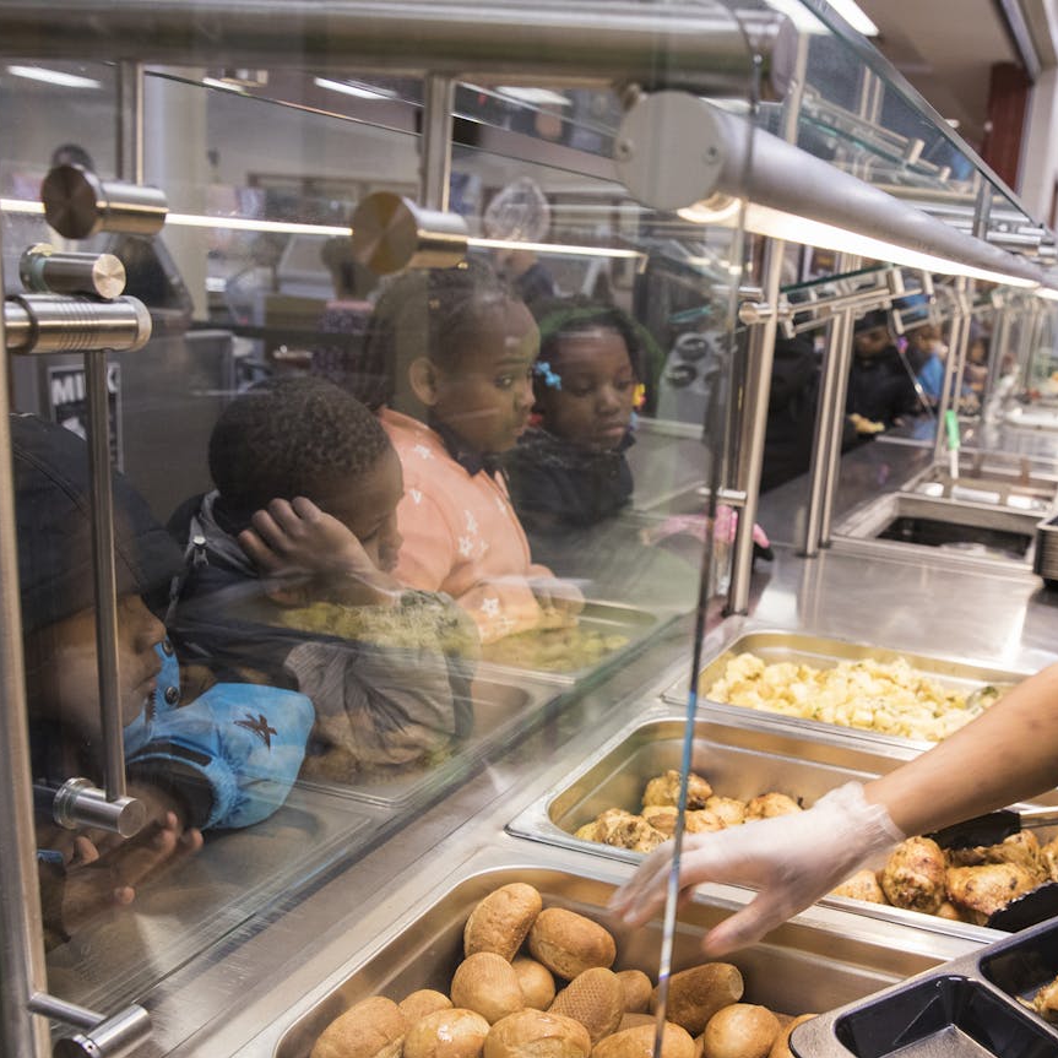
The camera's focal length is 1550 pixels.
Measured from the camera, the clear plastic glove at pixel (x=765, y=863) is 896 mm away.
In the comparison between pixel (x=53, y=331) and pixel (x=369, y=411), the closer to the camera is pixel (x=53, y=331).
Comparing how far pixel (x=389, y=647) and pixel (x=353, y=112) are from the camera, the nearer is pixel (x=353, y=112).
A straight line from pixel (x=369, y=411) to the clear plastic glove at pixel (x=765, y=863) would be 355 mm long.
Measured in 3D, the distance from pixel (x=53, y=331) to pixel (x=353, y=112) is 168 mm.
